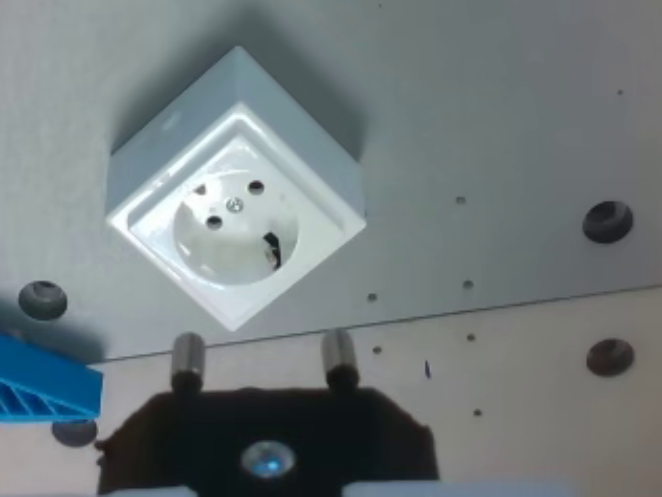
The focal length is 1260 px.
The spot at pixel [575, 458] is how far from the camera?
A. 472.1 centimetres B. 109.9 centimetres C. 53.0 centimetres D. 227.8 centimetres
C
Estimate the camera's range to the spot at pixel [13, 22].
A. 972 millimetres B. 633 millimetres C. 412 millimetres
C
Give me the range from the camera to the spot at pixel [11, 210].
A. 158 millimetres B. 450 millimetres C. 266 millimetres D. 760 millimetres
B
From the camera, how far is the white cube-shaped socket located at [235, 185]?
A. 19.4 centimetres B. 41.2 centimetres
B
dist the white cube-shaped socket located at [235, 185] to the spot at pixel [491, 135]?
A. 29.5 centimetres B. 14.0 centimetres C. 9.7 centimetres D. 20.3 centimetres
C
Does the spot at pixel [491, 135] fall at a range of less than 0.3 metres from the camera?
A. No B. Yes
A
